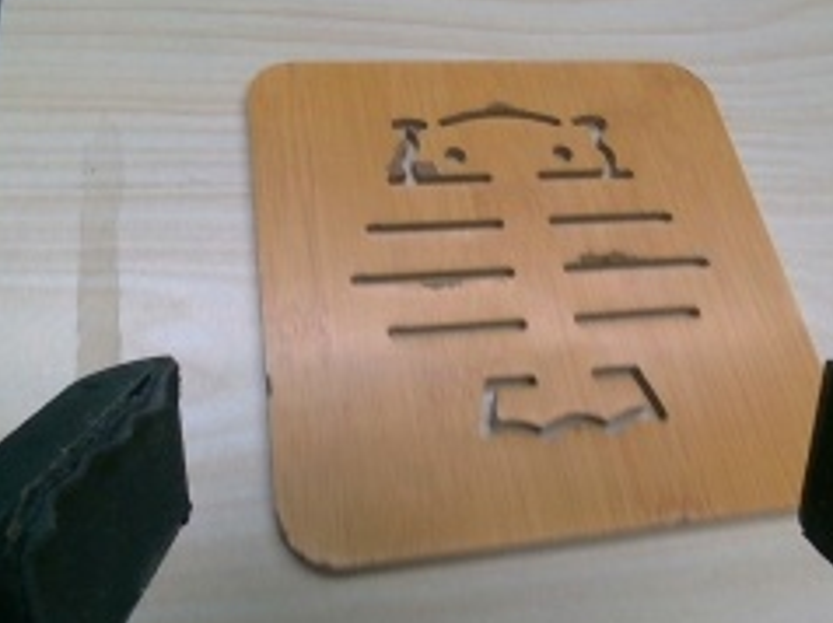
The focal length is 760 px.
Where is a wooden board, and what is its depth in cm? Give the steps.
Position in the image: (544, 365)
Edge pixels: (265, 320), (785, 284)
Apparent span = √((785 - 265)² + (320 - 284)²) = 521 px
Actual span ≈ 14.1 cm
Distance from the camera = focal length · actual span / apparent span = 760 · 14.1 / 521 = 20.6 cm
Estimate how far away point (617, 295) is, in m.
0.200
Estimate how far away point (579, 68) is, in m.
0.234
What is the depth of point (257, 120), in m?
0.207
